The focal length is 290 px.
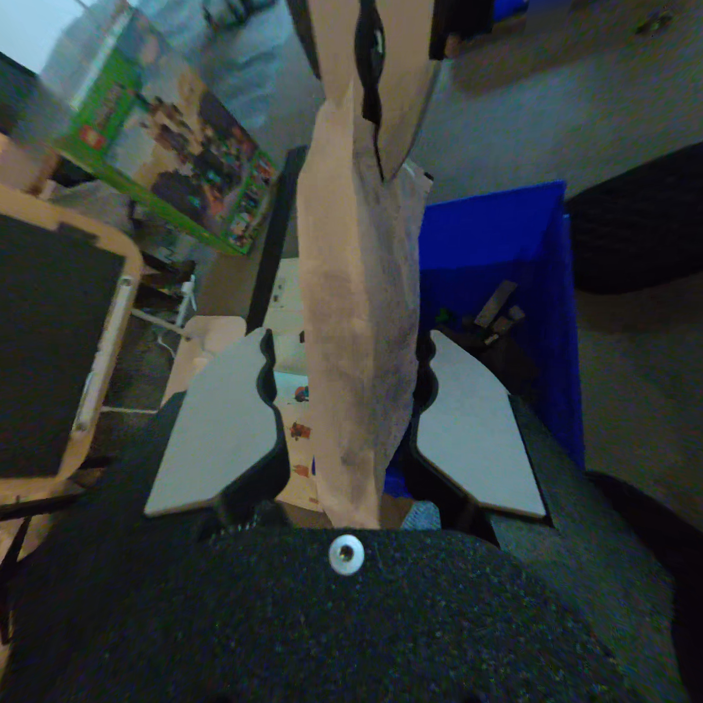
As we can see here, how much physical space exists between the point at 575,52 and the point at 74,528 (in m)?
0.648

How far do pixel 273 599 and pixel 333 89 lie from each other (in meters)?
0.202

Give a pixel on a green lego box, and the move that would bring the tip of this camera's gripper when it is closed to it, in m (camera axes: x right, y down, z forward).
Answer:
(171,163), offset (-0.264, -0.268, 0.292)

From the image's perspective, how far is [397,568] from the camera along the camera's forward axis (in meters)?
0.048

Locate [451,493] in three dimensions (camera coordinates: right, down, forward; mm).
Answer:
(22, 31, 65)

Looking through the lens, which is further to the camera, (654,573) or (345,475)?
(654,573)

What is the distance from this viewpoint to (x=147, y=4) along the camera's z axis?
3.752 m

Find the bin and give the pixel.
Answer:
(494, 247)

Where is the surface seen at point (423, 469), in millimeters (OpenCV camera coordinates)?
(17, 28, 70)

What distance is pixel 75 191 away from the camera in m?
3.097

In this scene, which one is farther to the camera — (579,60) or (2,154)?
(2,154)

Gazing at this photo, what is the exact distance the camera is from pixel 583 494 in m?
0.063

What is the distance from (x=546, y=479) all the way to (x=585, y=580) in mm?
19

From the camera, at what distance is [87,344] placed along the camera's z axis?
371mm

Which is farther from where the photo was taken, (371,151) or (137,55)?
(137,55)

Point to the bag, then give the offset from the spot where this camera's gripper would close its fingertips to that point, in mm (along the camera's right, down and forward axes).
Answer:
(353, 304), offset (2, -13, -9)

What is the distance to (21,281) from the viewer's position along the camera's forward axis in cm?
34.2

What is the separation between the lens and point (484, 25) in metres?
0.130

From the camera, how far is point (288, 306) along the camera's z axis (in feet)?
1.598

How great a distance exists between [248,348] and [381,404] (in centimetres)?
8.2
